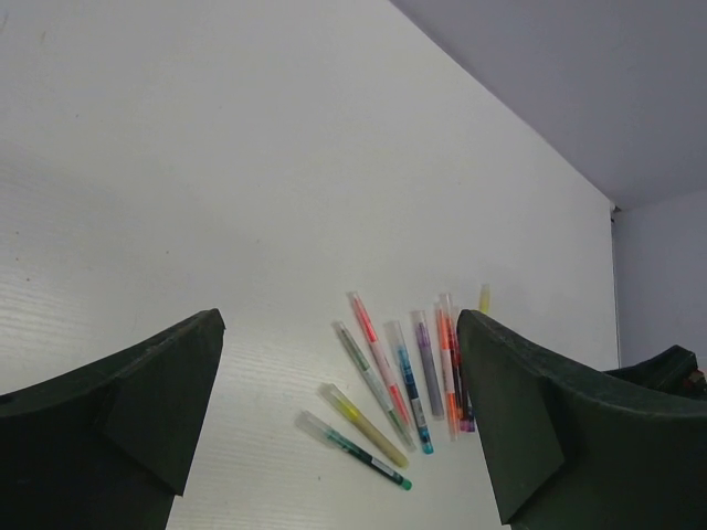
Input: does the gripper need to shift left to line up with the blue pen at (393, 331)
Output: No
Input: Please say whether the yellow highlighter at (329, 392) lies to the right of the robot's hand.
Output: No
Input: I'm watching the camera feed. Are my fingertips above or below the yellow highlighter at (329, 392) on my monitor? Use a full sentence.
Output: The fingertips appear above the yellow highlighter at (329, 392) in the image.
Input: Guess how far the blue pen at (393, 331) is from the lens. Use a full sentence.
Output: The distance between the lens and the blue pen at (393, 331) is 44.7 cm.
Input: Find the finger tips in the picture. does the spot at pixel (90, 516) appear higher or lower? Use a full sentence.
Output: In the picture, the spot at pixel (90, 516) appears lower than the finger tips.
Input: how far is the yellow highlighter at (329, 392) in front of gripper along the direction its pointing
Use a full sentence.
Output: The fingertips would come level with the yellow highlighter at (329, 392) after a forward move of 7.8 cm.
